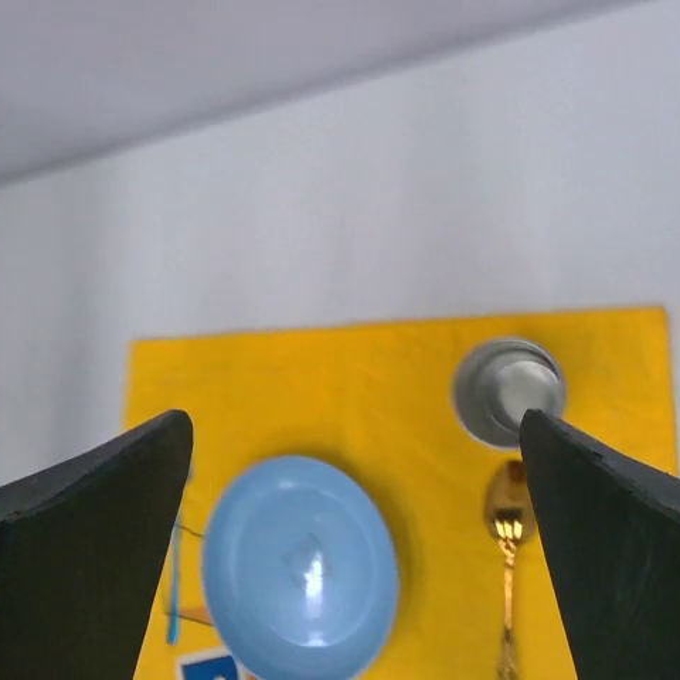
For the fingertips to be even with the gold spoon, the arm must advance 4 in.
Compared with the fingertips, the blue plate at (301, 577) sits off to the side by 2 in to the left.
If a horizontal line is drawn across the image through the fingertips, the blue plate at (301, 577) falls below it.
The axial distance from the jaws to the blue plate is 3 in.
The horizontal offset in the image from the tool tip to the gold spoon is 5 in to the right.
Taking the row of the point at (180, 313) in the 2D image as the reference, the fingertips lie below it.
